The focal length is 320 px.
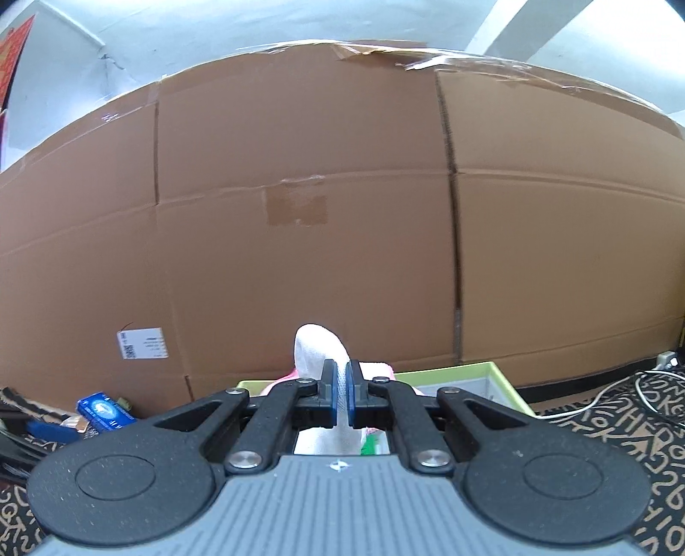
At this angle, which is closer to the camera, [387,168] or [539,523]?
[539,523]

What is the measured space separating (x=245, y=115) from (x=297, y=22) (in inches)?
53.62

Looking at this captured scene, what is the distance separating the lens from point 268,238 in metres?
0.332

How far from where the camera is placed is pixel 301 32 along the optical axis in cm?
119.1

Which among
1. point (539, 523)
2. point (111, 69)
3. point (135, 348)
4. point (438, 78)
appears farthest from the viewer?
point (111, 69)

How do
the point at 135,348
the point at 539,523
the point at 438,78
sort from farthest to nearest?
the point at 135,348
the point at 438,78
the point at 539,523

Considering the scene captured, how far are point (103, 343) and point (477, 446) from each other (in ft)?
1.567

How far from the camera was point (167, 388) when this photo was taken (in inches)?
14.41

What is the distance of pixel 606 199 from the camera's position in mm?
308

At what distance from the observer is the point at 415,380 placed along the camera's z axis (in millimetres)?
315

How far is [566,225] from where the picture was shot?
0.320 m

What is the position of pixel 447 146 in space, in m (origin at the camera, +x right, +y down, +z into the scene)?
(0.118, -0.155, 0.311)

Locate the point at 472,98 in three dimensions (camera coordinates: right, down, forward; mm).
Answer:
(154, -220, 300)

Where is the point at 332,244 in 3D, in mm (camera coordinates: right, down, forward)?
(-7, -45, 333)

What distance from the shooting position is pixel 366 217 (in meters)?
0.327

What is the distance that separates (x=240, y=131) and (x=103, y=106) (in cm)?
23.6

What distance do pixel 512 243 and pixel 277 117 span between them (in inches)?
11.82

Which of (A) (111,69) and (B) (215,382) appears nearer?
(B) (215,382)

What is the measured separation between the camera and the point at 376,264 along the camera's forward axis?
33.6cm

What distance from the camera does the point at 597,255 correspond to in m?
0.323

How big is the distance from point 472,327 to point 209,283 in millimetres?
307

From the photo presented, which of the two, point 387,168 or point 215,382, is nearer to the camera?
point 387,168

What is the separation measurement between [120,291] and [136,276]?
0.123 feet
